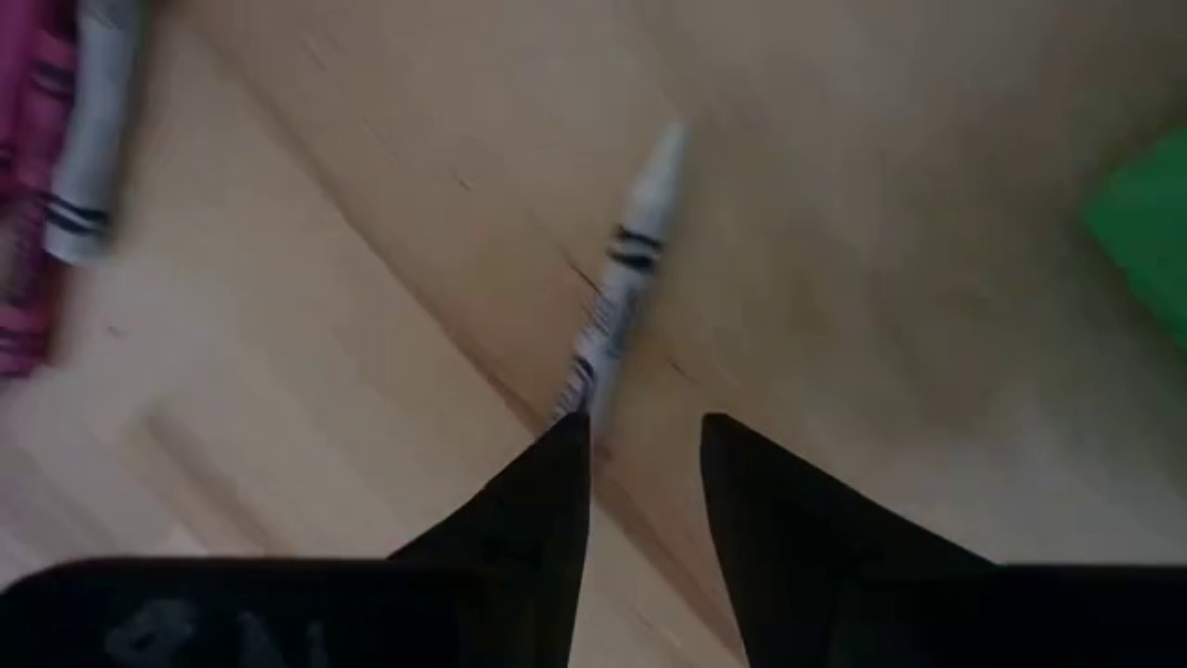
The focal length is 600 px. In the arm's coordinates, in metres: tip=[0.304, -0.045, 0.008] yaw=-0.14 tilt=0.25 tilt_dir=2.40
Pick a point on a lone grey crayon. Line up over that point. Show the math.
Lone grey crayon: at (622, 279)
Spot straight below the gripper: (661, 419)
Offset right in the picture ≈ -0.007 m
Offset up in the picture ≈ 0.028 m
Picture right, in the arm's axes = (cos(yaw), sin(yaw)) = (cos(-0.14), sin(-0.14)) = (0.990, -0.140)
Picture up, in the arm's axes = (-sin(yaw), cos(yaw)) = (0.140, 0.990)
Move = offset right × picture right + offset up × picture up = -0.007 × (0.990, -0.140) + 0.028 × (0.140, 0.990) = (-0.003, 0.029) m
New position = tip + move = (0.304, -0.045) + (-0.003, 0.029) = (0.301, -0.016) m
Length of the move = √((-0.003)² + 0.029²) = 0.029 m
Lined up before the move (within 0.02 m)? 0.029 ≥ 0.02, so no
